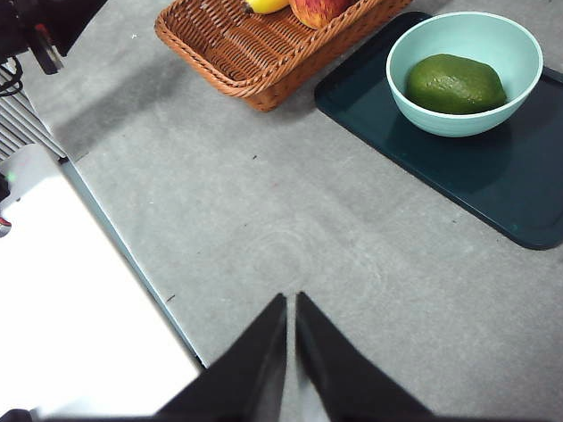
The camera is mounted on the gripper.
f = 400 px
What is the distance between the camera and the teal bowl seen at 523,79 (mm)?
Answer:
326 millimeters
what depth is the spot at 77,254 at
Report lengths in mm.
Answer:
406 millimeters
the camera and the dark tray seen at 496,184 less than 200 millimeters apart?
Answer:
no
Depth to the dark-green avocado seen at 456,83, please. Report lengths in mm.
Answer:
328 millimeters
So is the white panel seen at 68,318 further from the camera than 600 millimeters, would you say?
Answer:
no
How far is the spot at 328,173 located from the spot at 95,94 (mm)?
Answer:
338 millimeters
For the log: distance between the white panel seen at 68,318 and the dark tray seen at 496,184 (mm)?
Answer:
394 millimeters
